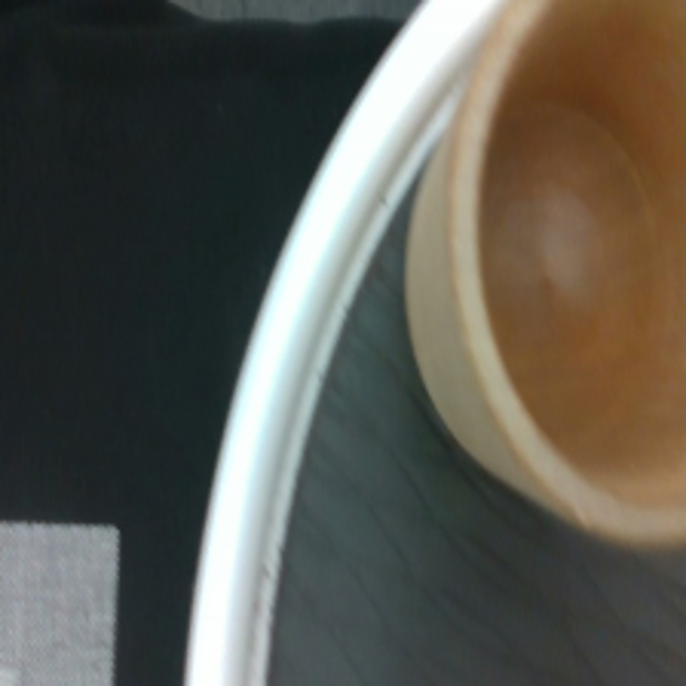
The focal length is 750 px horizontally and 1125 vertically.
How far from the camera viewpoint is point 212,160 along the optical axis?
0.360m

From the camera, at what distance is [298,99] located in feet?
1.190

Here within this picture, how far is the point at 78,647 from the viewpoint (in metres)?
0.343

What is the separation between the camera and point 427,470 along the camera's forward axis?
17.6 centimetres

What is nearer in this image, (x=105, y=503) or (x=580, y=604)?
(x=580, y=604)

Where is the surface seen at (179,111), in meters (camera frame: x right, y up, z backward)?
(-0.084, 0.074, -0.361)

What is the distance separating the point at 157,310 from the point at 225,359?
35 millimetres

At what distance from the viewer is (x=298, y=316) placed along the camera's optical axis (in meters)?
0.169

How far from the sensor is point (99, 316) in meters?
0.355

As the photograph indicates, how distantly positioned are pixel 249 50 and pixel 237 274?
7.3cm

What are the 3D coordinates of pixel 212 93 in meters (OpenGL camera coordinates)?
(-0.068, 0.080, -0.362)

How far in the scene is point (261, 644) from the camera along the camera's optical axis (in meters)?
0.170

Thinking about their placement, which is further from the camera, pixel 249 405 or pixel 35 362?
pixel 35 362

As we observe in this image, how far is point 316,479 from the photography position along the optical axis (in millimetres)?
174

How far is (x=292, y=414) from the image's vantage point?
0.561 ft

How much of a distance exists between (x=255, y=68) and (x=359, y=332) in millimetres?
212

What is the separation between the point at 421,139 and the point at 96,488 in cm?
23.2

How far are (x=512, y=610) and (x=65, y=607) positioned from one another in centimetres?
24.2

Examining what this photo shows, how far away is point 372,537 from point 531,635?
0.040 meters

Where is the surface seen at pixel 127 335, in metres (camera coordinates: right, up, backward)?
(-0.106, 0.003, -0.354)

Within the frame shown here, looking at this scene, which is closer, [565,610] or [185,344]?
[565,610]
